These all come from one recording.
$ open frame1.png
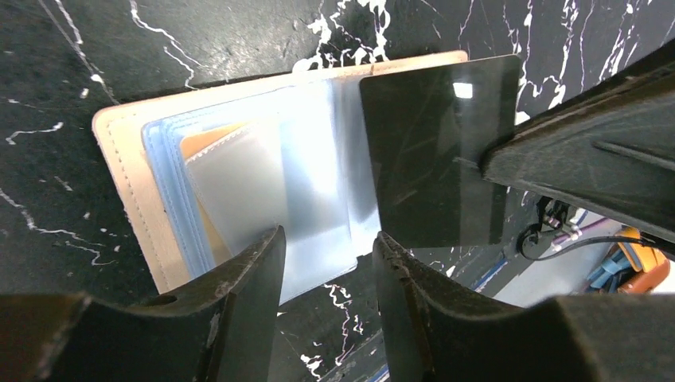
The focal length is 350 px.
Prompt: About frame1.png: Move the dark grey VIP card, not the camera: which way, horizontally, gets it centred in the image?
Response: left

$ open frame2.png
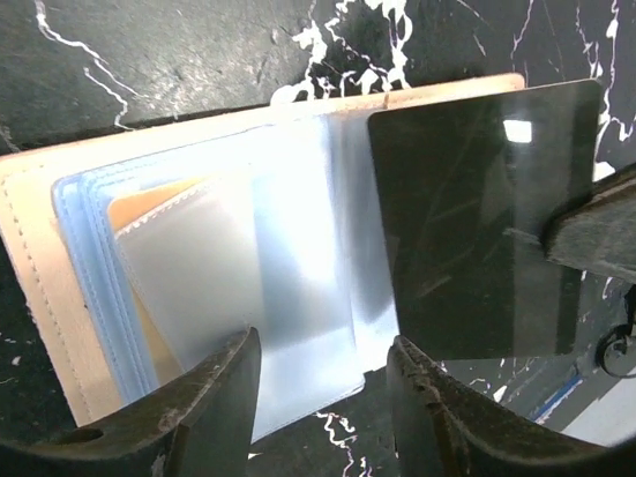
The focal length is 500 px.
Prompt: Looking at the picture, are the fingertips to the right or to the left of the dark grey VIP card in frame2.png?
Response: left

